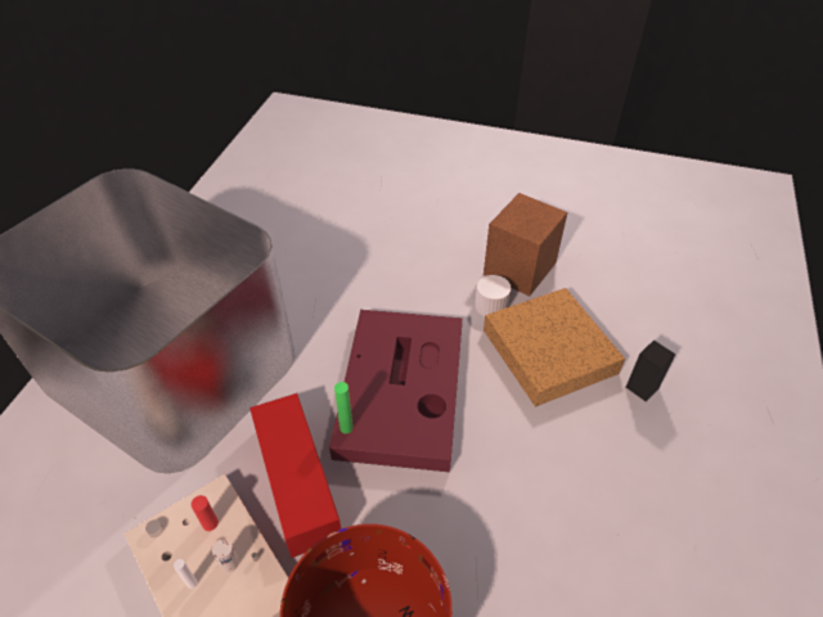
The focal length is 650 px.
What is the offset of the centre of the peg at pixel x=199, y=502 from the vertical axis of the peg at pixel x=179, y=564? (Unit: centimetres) 4.8 centimetres
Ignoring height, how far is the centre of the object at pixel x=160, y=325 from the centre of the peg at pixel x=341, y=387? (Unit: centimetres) 20.8 centimetres
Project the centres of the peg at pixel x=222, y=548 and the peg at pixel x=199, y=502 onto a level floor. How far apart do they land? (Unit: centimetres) 3.9 centimetres
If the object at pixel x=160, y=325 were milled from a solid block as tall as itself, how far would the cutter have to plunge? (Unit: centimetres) 14.9 centimetres
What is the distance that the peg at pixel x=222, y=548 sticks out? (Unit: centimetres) 2.9 centimetres
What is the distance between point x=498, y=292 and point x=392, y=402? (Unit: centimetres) 17.3 centimetres
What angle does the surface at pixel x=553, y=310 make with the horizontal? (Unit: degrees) 0 degrees
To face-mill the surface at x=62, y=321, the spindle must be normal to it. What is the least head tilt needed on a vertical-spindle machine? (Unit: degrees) 90 degrees
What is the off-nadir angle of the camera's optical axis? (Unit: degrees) 42 degrees
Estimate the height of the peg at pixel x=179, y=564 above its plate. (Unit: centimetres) 3.9 centimetres
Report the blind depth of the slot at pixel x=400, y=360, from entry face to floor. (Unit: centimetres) 1.9 centimetres
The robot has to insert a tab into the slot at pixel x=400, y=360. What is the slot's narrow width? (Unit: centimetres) 1.6 centimetres
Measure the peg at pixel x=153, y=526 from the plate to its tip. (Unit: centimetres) 0.8 centimetres
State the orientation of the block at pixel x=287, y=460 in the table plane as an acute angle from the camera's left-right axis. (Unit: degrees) 68 degrees
